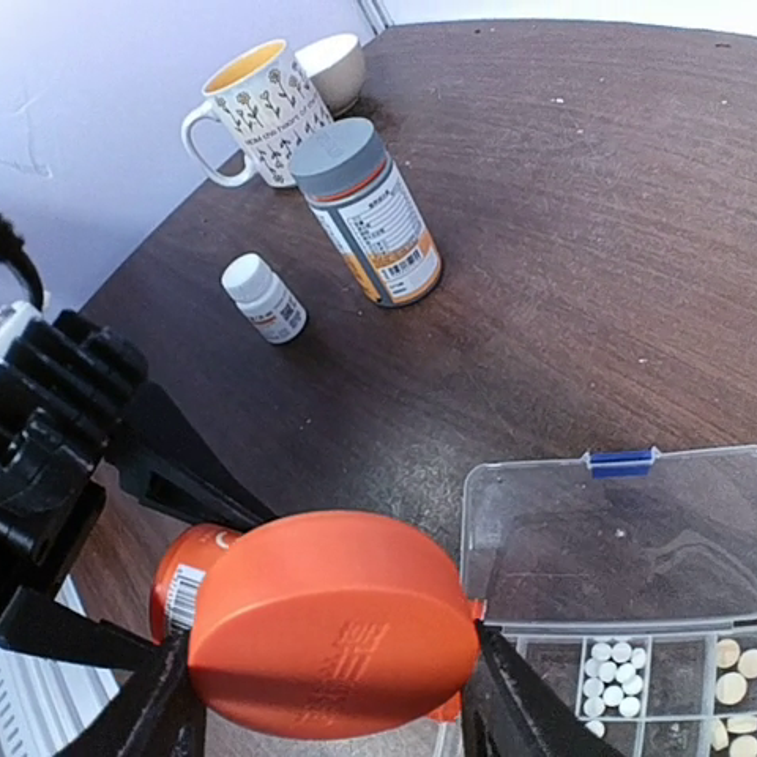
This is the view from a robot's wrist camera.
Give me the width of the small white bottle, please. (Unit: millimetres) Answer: 32
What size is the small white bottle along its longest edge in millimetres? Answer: 63
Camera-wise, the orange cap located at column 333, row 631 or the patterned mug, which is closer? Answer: orange cap
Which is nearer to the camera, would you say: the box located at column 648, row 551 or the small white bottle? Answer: box
